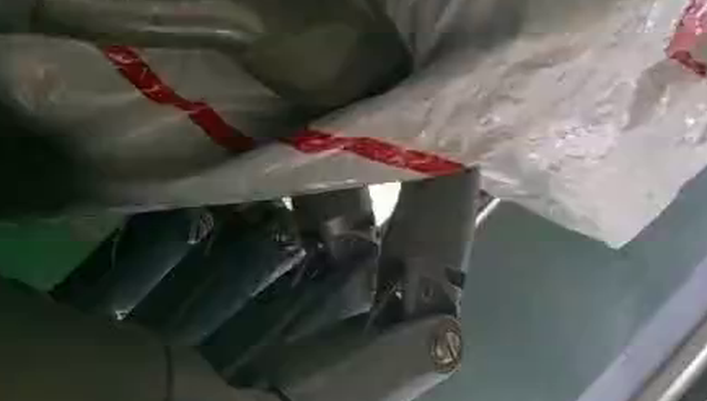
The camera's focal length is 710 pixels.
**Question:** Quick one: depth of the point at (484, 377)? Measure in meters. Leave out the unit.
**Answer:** 0.487

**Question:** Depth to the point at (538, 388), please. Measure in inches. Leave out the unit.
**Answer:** 20.8

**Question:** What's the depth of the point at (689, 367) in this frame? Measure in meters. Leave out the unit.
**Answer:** 2.327

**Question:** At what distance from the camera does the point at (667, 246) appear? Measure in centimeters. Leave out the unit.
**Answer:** 53.8

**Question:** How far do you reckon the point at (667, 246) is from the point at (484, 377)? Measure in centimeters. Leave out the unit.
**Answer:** 18.4

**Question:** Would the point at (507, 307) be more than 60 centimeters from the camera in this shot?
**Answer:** No

